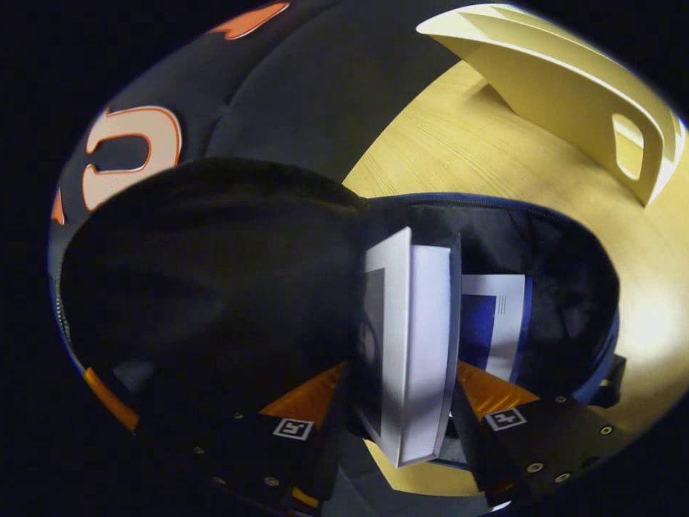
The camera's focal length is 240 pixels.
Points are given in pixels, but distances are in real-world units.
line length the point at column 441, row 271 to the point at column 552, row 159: 21.9 centimetres.
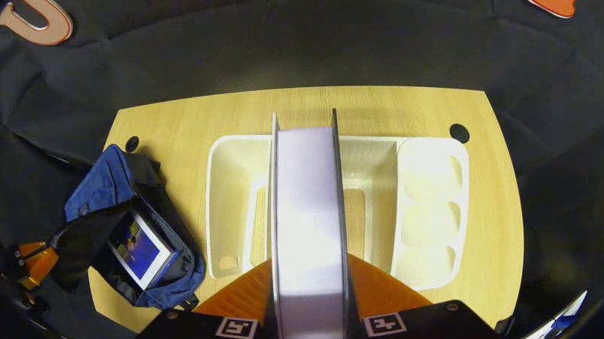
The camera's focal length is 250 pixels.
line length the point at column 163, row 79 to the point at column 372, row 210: 54.7 centimetres.
